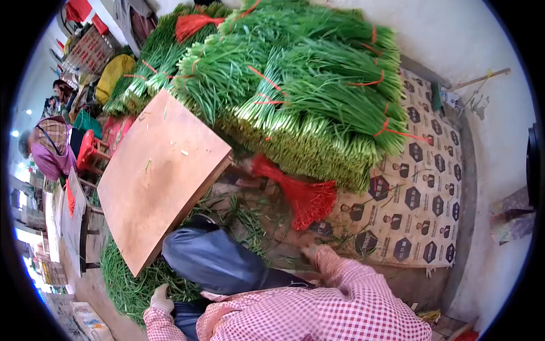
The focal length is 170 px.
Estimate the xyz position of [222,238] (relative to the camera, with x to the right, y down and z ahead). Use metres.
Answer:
(-0.141, 0.196, 0.431)

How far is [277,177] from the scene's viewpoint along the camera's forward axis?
780mm

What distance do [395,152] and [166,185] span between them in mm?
752

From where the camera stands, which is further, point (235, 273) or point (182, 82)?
point (182, 82)

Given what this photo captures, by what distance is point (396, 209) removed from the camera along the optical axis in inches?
28.26

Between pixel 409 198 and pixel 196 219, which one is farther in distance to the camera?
pixel 196 219

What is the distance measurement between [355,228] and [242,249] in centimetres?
56.1

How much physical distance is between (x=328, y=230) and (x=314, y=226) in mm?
71

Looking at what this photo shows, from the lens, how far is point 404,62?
89.5 cm

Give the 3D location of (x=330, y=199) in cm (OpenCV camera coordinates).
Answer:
(23.6, 13.7, 70.0)

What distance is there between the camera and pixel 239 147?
85.9 cm

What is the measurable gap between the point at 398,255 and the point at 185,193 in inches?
38.75

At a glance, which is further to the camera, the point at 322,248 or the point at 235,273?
the point at 322,248

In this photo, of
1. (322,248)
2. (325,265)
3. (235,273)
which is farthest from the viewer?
(322,248)

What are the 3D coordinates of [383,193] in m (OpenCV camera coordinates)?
(0.547, 0.137, 0.744)

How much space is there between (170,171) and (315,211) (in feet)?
1.84

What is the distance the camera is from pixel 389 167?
0.78m

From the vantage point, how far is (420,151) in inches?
30.29

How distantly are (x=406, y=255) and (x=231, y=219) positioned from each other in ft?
3.10

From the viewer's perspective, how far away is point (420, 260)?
59.3 centimetres

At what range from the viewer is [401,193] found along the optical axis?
733mm

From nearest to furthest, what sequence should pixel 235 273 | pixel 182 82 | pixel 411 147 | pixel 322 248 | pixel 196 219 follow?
1. pixel 235 273
2. pixel 322 248
3. pixel 182 82
4. pixel 411 147
5. pixel 196 219

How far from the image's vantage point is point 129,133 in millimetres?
545
